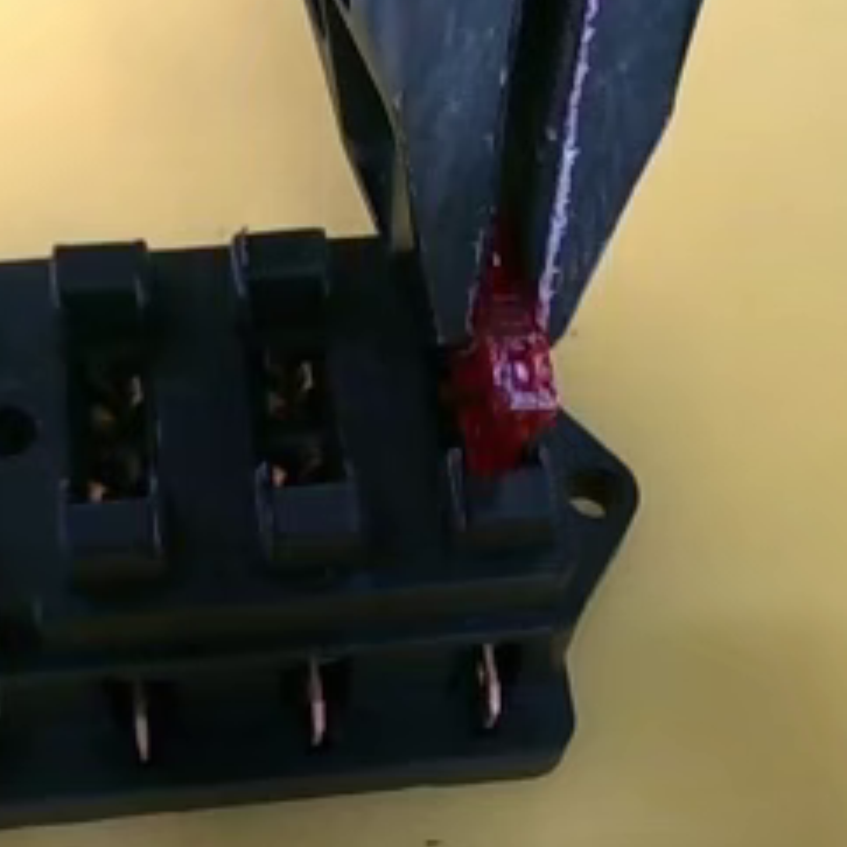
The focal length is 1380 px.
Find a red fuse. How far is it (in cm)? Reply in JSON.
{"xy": [495, 386], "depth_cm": 10.3}
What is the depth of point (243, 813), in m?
0.125
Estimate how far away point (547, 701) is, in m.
0.121
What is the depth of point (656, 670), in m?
0.129
